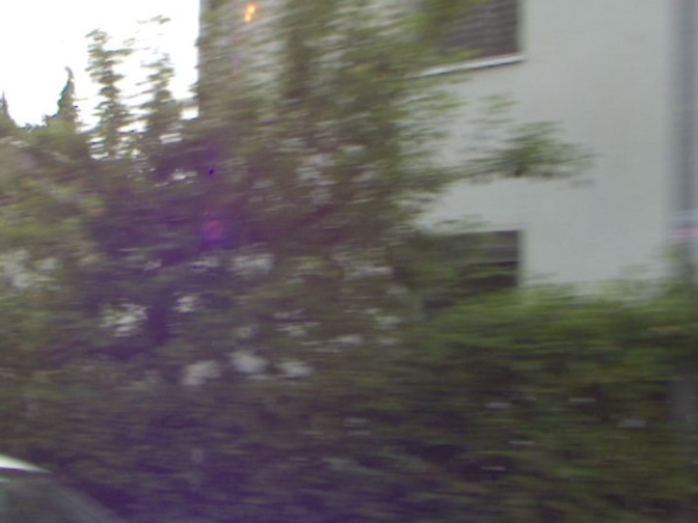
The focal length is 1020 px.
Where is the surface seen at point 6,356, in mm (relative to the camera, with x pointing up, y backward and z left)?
(-520, -5728, 2000)

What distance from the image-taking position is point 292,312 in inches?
244

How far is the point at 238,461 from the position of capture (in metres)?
5.00

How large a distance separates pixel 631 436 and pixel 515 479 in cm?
65

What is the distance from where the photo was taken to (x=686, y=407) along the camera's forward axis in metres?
4.42

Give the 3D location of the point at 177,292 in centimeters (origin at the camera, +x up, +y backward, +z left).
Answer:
(-16, -583, 99)

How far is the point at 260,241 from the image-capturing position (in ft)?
19.4

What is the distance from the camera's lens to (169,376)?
18.2 ft

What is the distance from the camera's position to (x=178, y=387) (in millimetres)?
5743

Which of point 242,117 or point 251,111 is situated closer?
point 242,117

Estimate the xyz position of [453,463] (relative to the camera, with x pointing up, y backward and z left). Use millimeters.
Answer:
(-906, -4854, -470)

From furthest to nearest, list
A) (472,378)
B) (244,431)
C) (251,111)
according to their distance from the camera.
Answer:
1. (251,111)
2. (244,431)
3. (472,378)

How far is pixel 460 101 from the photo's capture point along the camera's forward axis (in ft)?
18.1

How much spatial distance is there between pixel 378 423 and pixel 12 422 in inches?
85.6

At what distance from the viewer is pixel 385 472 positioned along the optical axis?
4.95 metres

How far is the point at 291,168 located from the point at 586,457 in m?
2.32

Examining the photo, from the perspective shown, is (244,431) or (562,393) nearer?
(562,393)

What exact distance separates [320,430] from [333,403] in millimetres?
149

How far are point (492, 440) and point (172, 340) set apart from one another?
2.41 metres

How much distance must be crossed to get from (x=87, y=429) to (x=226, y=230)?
1352 mm

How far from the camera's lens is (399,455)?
5205mm

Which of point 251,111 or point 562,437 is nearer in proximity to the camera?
point 562,437

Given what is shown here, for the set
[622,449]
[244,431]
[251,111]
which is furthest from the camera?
[251,111]
